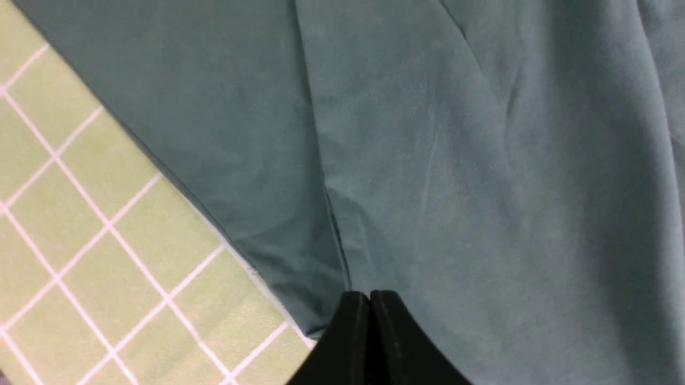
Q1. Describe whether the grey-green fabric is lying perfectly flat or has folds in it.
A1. It has folds

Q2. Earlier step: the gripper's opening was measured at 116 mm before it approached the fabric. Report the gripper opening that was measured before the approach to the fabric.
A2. The gripper opening was measured at 116 mm.

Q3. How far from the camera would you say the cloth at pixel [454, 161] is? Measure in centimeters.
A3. Looks like 21.3 cm.

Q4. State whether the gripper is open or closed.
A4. Closed, as far as visible

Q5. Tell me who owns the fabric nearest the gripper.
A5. The photo can't show who owns the fabric, so I can't tell.

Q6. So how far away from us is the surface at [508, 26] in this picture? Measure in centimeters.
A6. Approximately 21.2 cm.

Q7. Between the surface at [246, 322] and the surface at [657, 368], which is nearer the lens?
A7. Pretty sure it's the surface at [657, 368].

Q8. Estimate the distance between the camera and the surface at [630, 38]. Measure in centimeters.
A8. Approximately 20.1 cm.

